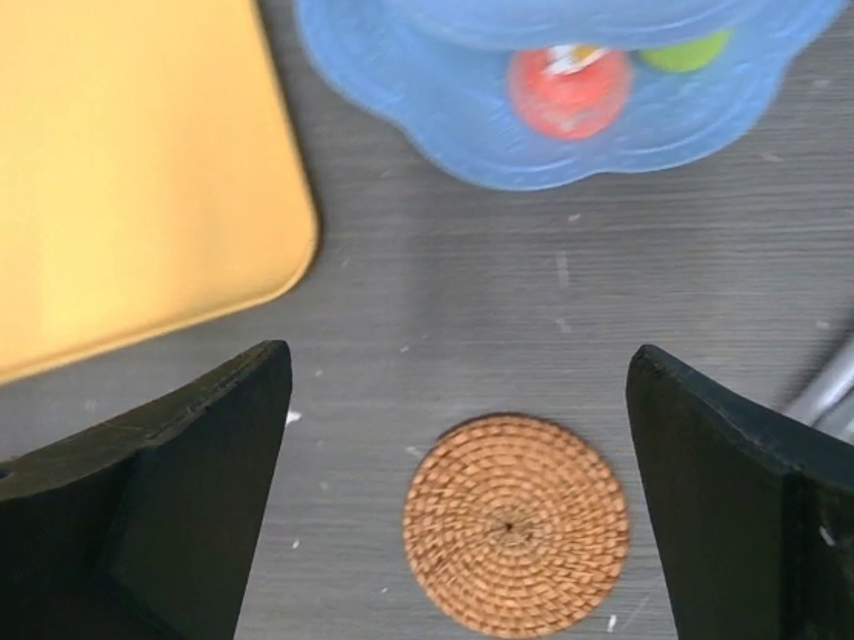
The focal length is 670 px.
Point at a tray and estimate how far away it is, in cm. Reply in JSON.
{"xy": [93, 200], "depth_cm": 33.6}
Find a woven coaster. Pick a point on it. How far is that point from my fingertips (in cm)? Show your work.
Where the fingertips would meet: at (453, 360), depth ~ 14.9 cm
Woven coaster: at (514, 508), depth ~ 31.5 cm
Forward = object depth - fingertip depth = 31.5 - 14.9 = 16.6 cm
Right of the fingertips ~ 2.5 cm
Down from the fingertips ~ 9.1 cm
Straight-line distance = sqrt(forward**2 + right**2 + down**2) = sqrt(16.6**2 + 2.5**2 + 9.1**2) = 19.1 cm
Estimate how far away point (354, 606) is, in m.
0.327
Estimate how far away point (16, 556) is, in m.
0.060
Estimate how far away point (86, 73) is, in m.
0.336
